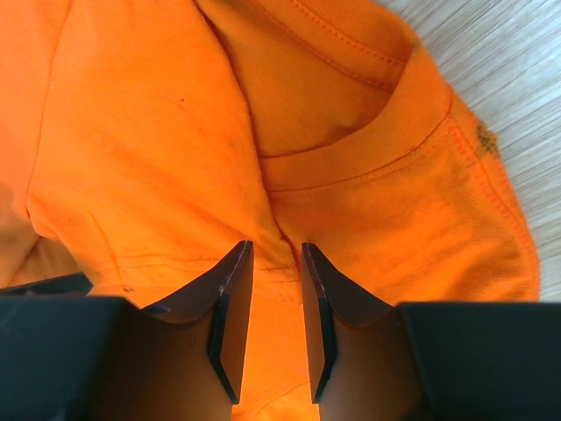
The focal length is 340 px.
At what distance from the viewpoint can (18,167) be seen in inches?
8.93

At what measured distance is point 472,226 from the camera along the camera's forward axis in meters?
0.127

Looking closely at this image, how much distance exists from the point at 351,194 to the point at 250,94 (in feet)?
0.192

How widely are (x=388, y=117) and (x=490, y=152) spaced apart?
0.035 m

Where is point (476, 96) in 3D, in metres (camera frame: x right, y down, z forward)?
(0.064, -0.038, 0.112)

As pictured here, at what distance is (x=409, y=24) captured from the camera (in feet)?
0.360

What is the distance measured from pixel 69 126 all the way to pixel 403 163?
174 millimetres

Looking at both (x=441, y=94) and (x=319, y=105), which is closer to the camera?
(x=441, y=94)

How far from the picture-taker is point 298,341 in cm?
19.7

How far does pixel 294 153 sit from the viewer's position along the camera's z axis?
146mm

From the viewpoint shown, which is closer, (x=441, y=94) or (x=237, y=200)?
(x=441, y=94)

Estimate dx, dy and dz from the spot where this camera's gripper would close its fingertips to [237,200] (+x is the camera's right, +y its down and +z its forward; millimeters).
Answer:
(-19, -23, 17)

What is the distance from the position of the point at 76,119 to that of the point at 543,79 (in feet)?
0.672

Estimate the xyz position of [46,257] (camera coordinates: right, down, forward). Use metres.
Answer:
(-0.190, 0.038, 0.275)

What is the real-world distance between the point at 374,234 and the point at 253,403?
0.170 m

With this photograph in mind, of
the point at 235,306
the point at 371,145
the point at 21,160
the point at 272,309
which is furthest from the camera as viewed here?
the point at 21,160

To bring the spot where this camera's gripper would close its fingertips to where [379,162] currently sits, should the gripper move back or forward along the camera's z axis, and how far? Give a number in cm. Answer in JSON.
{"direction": "back", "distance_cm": 2.0}

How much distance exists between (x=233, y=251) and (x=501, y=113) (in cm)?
10.3

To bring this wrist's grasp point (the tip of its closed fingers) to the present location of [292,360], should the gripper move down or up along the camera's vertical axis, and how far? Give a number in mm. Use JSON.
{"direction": "down", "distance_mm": 73}

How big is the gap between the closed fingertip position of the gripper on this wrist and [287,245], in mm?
19

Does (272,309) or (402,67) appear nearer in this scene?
(402,67)

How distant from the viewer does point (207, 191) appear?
17.2 cm

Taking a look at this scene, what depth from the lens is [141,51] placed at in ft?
0.488

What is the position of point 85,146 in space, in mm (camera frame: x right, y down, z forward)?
(-108, -35, 188)

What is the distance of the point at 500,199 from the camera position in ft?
0.383

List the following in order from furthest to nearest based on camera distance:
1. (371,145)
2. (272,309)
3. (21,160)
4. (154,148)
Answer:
(21,160), (272,309), (154,148), (371,145)

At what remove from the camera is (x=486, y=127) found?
4.43 inches
